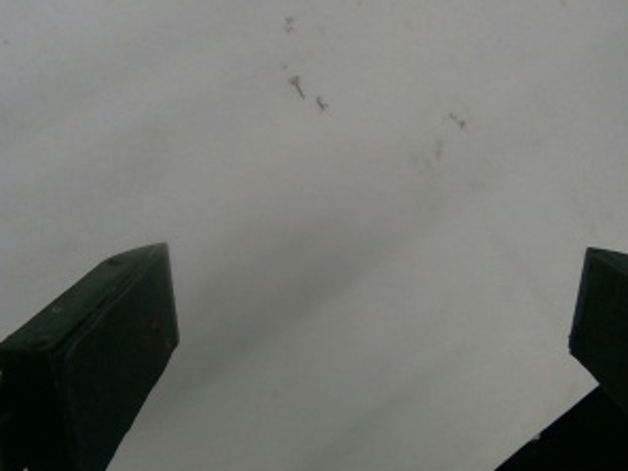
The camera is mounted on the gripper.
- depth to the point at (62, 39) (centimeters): 13.2
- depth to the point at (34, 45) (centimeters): 13.1
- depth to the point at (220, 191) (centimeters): 14.4
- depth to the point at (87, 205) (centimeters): 13.6
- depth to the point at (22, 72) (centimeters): 13.0
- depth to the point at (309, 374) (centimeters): 15.5
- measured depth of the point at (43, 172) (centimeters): 13.3
